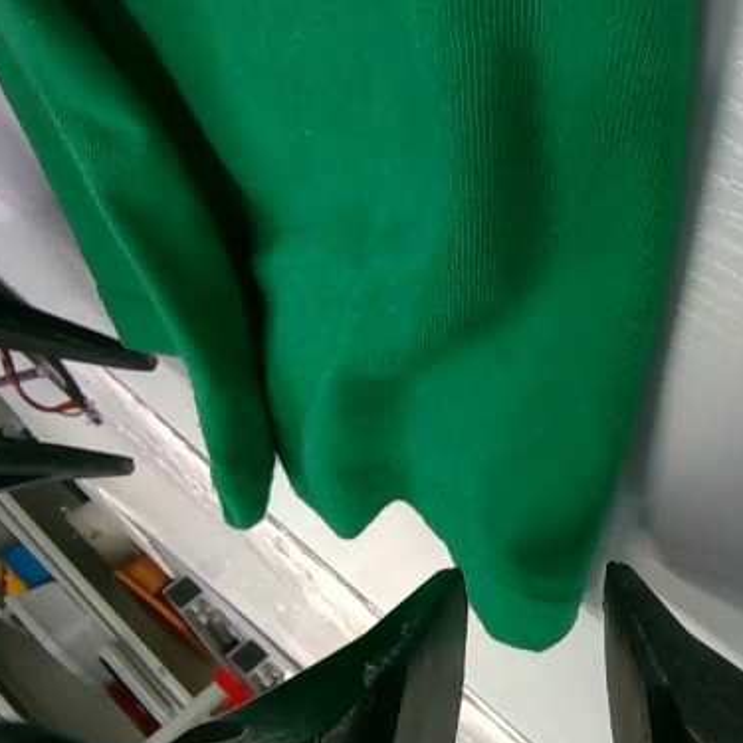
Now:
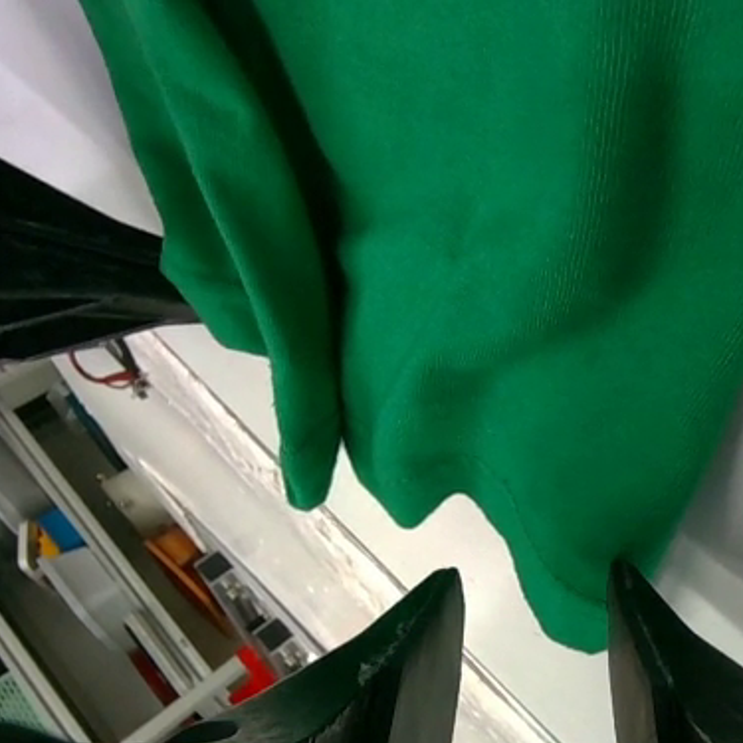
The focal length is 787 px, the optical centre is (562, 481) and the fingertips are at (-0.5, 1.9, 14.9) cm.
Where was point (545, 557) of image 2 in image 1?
[481, 558]
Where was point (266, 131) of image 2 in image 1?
[163, 149]
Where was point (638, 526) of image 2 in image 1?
[565, 523]
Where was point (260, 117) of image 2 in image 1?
[155, 135]
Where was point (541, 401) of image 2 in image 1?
[461, 402]
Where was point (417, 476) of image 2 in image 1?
[351, 486]
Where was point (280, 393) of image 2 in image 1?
[204, 411]
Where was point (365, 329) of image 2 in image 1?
[283, 342]
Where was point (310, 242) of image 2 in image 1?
[221, 258]
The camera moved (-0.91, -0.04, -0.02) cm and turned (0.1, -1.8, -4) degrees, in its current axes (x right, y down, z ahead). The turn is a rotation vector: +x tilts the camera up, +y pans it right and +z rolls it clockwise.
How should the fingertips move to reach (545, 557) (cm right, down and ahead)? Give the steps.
Same point in image 1: (481, 558)
Lens distortion: small
Without the rotation = (481, 558) rotated by (-0.1, 1.8, 4) degrees = (501, 554)
Disparity in x = 501 - 545 = -44 px
Pixels from centre = 501 - 562 = -61 px
Depth = (focal length * move right - pixels from centre * move ahead) / disparity = (787 * (-0.91) - (-61) * (-0.02)) / (-44) = (-716.17 - 1.22) / (-44) = -717.39 / (-44) = 16.3 cm
Right of the camera = (x - centre x) * depth / focal length = (545 - 562) * 16.3 / 787 = -0.4 cm
Down from the camera = (y - centre y) * depth / focal length = (557 - 481) * 16.3 / 787 = 1.6 cm
From the fingertips = (right, down, depth) - fingertips = (-0.4, 1.6, 16.3) - (-0.5, 1.9, 14.9) = (0.1, -0.3, 1.4) cm
Between the fingers? maybe
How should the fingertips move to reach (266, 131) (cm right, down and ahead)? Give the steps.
Same point in image 1: (163, 149)
Lens distortion: small
Without the rotation = (163, 149) rotated by (-0.1, 1.8, 4) degrees = (217, 130)
Disparity in x = 217 - 266 = -49 px
Pixels from centre = 217 - 562 = -345 px
Depth = (focal length * move right - pixels from centre * move ahead) / disparity = (787 * (-0.91) - (-345) * (-0.02)) / (-49) = (-716.17 - 6.9) / (-49) = -723.07 / (-49) = 14.8 cm
Right of the camera = (x - centre x) * depth / focal length = (266 - 562) * 14.8 / 787 = -5.6 cm
Down from the camera = (y - centre y) * depth / focal length = (131 - 481) * 14.8 / 787 = -6.6 cm
From the fingertips = (right, down, depth) - fingertips = (-5.6, -6.6, 14.8) - (-0.5, 1.9, 14.9) = (-5.1, -8.5, -0.1) cm
Between the fingers? no
